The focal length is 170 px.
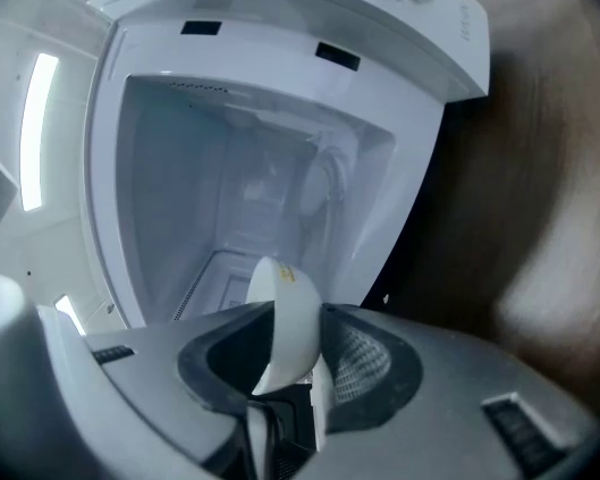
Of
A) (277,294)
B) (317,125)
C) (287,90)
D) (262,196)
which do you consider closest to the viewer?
(287,90)

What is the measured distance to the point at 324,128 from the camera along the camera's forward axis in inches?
5.16

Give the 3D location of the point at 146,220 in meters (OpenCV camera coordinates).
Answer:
(-0.140, -0.014, 0.125)

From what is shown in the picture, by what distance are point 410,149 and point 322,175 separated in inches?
4.88

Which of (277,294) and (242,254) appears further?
(242,254)

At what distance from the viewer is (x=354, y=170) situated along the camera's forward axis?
0.126 meters

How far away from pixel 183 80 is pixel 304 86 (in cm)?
7.4

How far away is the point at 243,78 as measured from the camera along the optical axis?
0.062 meters

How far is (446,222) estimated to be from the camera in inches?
3.68

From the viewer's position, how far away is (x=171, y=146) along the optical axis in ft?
0.419

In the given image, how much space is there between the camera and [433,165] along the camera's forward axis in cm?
10.0

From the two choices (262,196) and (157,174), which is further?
(262,196)

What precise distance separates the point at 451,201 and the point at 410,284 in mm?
67

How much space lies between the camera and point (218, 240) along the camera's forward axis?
384mm

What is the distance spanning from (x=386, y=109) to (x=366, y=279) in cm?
11.9

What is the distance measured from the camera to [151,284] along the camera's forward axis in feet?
0.495

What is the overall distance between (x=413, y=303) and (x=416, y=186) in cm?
8.6

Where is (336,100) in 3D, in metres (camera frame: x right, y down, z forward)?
(0.019, -0.072, 0.071)

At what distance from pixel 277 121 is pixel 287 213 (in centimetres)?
24.0

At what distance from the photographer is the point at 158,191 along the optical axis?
131 millimetres

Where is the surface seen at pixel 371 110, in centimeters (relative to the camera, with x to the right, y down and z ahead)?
(4.0, -7.0, 7.4)

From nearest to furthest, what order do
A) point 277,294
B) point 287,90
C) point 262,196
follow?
point 287,90 → point 277,294 → point 262,196
